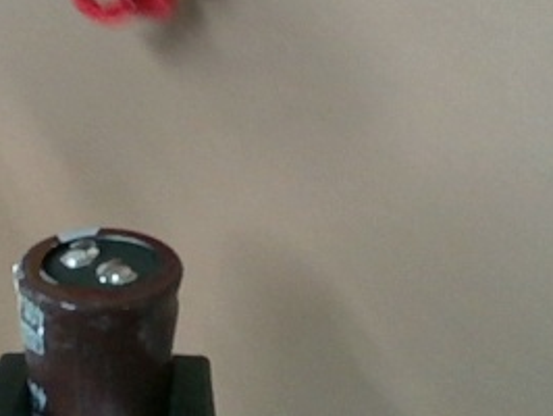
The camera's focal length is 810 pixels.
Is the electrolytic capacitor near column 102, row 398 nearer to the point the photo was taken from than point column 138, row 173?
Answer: Yes
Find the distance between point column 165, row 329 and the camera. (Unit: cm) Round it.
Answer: 14cm
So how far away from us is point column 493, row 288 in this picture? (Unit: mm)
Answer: 220mm
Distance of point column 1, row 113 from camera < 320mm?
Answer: Yes
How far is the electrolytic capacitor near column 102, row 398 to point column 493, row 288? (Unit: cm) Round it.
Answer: 12cm
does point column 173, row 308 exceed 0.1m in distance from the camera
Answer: Yes
